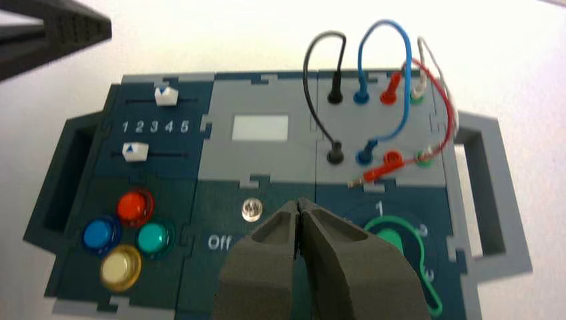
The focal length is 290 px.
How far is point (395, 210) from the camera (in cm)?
21.1
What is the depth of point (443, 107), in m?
0.235
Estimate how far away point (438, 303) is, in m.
0.169
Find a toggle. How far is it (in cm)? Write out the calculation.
Position in the image: (251, 211)
Opposite edges: (252, 197), (252, 222)
Span in the image = 222 - 197 = 25 px
Actual span ≈ 1.9 cm
Depth = focal length · actual span / span in the image = 290 · 1.9 / 25 = 22.0 cm
